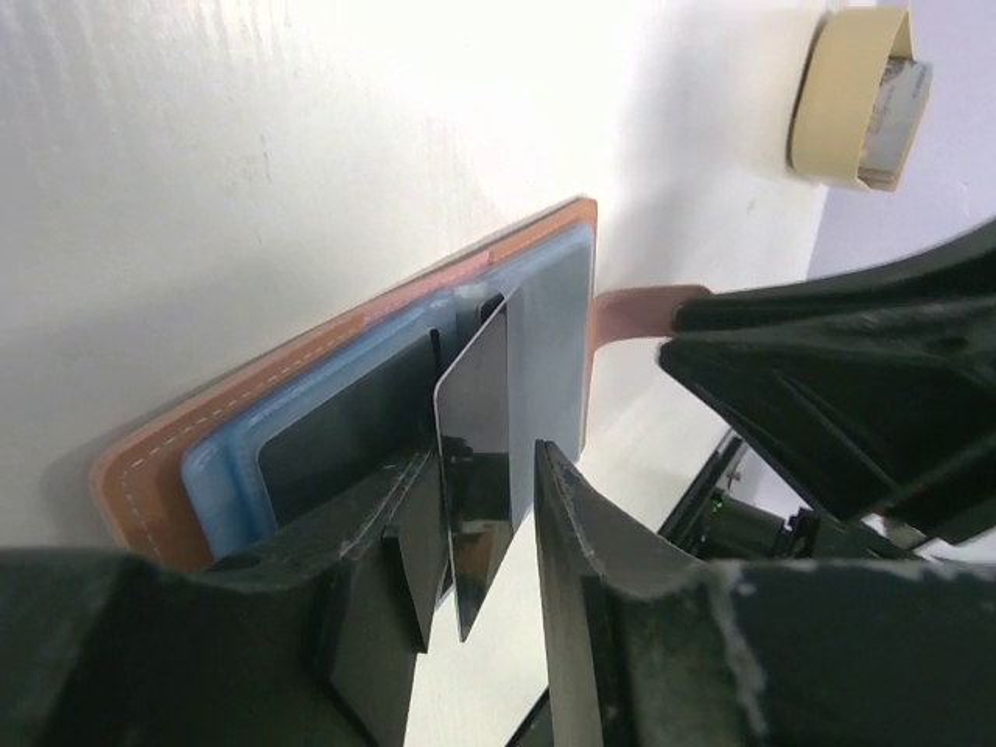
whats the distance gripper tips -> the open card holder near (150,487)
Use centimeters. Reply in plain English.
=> Estimated at 7.3 cm.
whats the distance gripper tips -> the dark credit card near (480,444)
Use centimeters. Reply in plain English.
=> Estimated at 1.0 cm.
